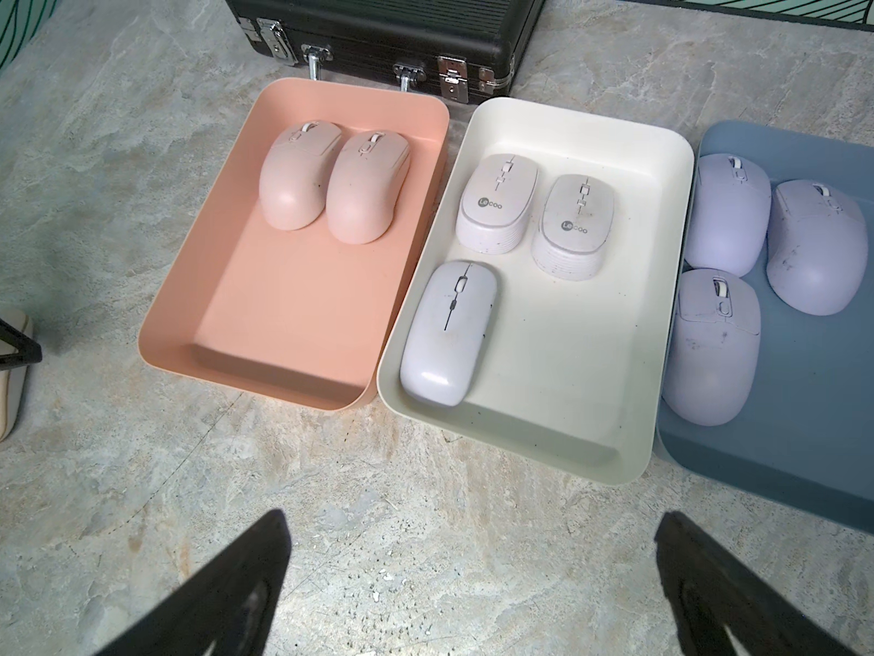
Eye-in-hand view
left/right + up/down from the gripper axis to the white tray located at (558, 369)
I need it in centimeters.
Aligning the claw with the white tray located at (558, 369) in gripper coordinates takes 7.3 centimeters to the right and 7.2 centimeters down.
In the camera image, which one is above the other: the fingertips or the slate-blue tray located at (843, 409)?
The slate-blue tray located at (843, 409) appears above the fingertips in the camera image.
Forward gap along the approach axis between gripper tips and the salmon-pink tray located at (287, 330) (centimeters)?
The salmon-pink tray located at (287, 330) is 22.0 centimeters ahead.
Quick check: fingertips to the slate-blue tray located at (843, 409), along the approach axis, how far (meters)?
0.157 meters more.
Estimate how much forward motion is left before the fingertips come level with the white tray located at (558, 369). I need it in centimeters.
The white tray located at (558, 369): 18.6 centimeters.
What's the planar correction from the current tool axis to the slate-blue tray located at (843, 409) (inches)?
The sideways and vertical offset from the gripper's axis to the slate-blue tray located at (843, 409) is 10.9 inches to the right and 3.3 inches down.
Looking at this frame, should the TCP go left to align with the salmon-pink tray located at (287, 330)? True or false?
True
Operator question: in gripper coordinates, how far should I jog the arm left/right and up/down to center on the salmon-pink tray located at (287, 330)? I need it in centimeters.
In the gripper frame, pointing the fingers straight at the salmon-pink tray located at (287, 330) calls for a shift of 15.5 centimeters to the left and 5.8 centimeters down.
